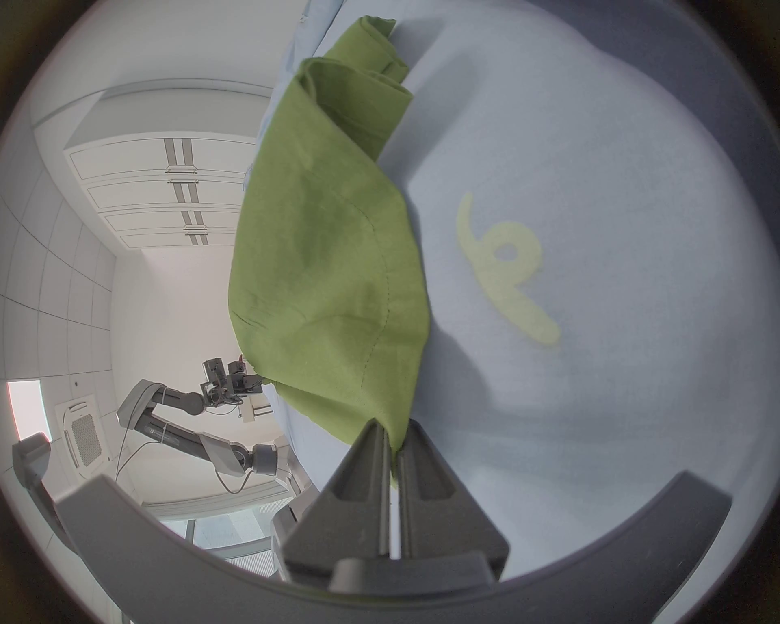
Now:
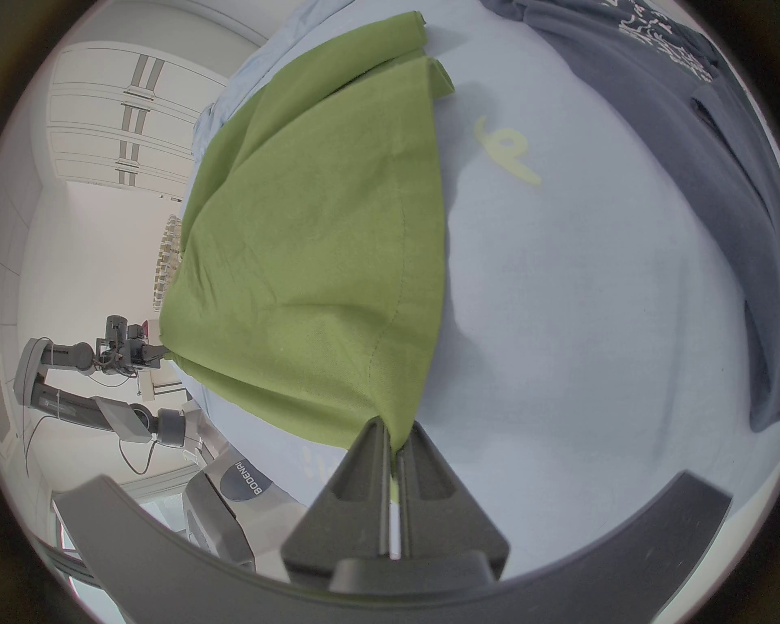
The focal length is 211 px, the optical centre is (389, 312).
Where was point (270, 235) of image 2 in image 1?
[292, 350]
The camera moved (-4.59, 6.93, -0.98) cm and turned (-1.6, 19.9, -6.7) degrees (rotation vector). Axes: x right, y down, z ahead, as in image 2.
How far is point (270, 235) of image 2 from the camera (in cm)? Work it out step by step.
Match in image 1: (292, 350)
Lens distortion: too large to triangulate
Estimated depth ≈ 13.3 cm
